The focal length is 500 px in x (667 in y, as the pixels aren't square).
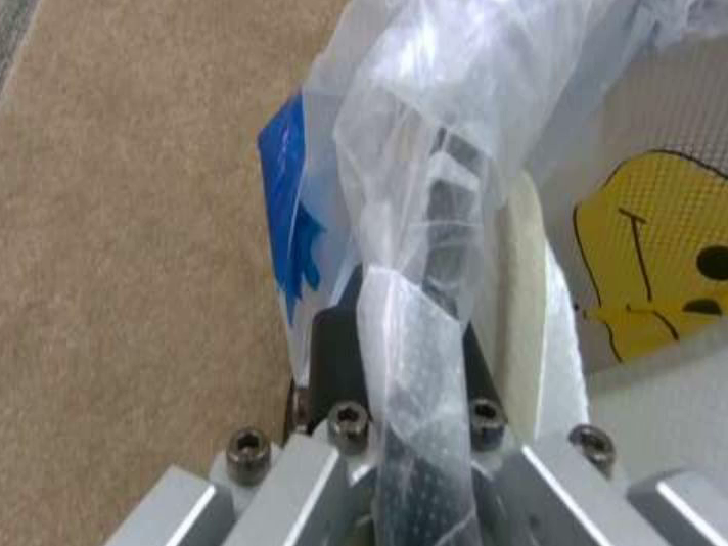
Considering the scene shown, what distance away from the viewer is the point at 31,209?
397mm

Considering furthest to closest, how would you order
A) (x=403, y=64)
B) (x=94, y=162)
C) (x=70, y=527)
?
(x=94, y=162), (x=70, y=527), (x=403, y=64)

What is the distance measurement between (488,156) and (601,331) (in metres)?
0.18

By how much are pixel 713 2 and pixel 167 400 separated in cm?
36.2

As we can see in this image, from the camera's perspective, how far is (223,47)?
1.629ft

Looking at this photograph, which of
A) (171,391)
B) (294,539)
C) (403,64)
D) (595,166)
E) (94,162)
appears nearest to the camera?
(294,539)

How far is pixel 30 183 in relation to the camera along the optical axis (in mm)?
404

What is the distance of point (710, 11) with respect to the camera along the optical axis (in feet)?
0.53

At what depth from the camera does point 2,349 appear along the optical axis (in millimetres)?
355

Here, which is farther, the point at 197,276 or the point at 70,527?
the point at 197,276

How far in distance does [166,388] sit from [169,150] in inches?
6.55

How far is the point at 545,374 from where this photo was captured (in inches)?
5.09

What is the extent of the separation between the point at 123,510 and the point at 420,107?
33.3cm

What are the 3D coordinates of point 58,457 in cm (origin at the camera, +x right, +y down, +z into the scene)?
(-22.0, 10.0, 34.1)

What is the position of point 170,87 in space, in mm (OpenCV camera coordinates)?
(-184, -132, 467)

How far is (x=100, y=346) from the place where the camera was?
1.229 feet

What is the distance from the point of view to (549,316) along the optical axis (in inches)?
5.26

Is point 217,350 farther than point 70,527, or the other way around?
point 217,350

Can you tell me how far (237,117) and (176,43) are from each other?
87mm

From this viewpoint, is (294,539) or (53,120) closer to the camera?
(294,539)

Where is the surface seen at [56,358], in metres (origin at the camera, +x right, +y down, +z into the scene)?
(-0.234, 0.049, 0.363)

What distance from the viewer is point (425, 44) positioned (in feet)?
0.38

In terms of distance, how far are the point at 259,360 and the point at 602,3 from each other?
1.053 ft
